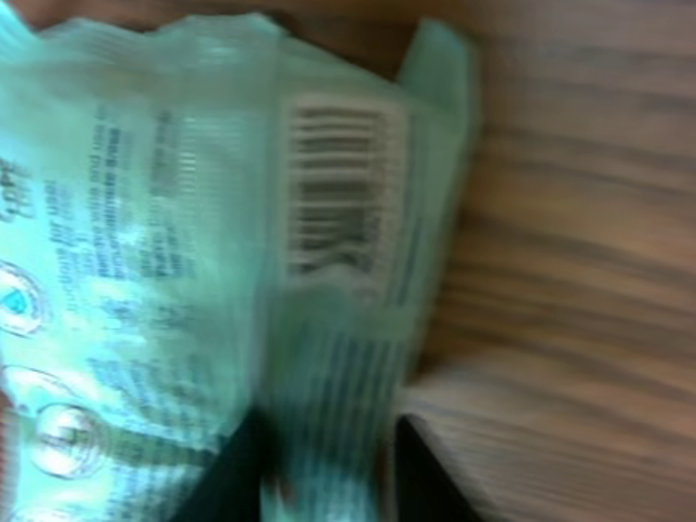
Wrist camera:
Operator: Looking at this photo, what's the depth of the point at column 279, row 28?
Robot: ~84 mm
Operator: What's the distance from my viewpoint to the point at column 151, row 500?
Robot: ~105 mm
Operator: What's the length of the vector from the point at column 583, row 284 to the point at column 412, row 458?
Robot: ~45 mm
Operator: What's the distance from my viewpoint to the point at column 412, row 458?
Robot: ~77 mm
Operator: So is the point at column 447, row 101 further from the camera than 42 mm, would you say? Answer yes or no.
Robot: Yes
Operator: Is the point at column 626, row 135 more distant from the camera than 200 mm? Answer yes or no.
Robot: No
